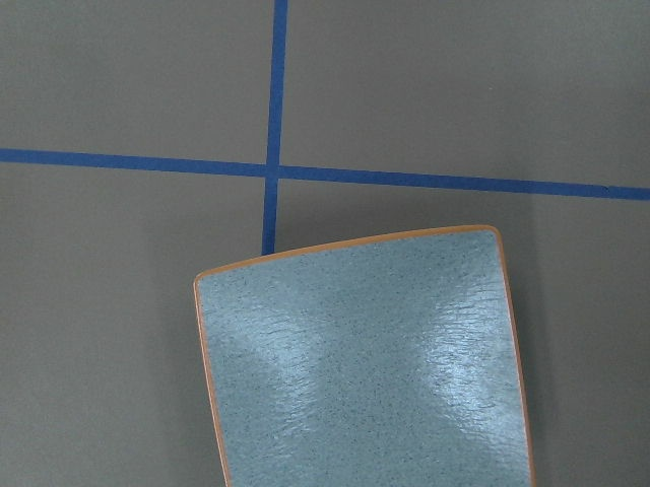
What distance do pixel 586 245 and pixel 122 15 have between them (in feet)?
1.350

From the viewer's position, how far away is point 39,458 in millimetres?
374

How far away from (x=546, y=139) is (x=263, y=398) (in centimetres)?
29.7

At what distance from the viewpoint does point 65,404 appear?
0.373 m

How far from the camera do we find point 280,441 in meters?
0.322

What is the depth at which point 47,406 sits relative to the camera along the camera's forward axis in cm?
37.3

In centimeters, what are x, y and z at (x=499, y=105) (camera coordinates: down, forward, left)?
(-11.3, 37.8, -14.0)

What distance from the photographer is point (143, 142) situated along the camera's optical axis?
36.7cm

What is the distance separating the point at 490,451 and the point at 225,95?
0.324 m

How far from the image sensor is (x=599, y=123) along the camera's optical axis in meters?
0.382

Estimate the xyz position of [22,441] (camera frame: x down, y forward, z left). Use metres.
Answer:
(0.157, 0.373, 0.240)

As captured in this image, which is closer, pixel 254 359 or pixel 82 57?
pixel 254 359

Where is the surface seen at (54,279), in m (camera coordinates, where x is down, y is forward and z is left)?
(0.027, 0.369, 0.212)

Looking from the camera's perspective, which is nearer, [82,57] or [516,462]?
[516,462]

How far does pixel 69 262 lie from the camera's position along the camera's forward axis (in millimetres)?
369

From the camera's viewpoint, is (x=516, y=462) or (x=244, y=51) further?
(x=244, y=51)

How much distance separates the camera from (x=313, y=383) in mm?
318

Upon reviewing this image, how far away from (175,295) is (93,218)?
8.7 centimetres

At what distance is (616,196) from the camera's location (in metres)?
0.385

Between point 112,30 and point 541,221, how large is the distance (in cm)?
37.1

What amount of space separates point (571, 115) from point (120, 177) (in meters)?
0.363
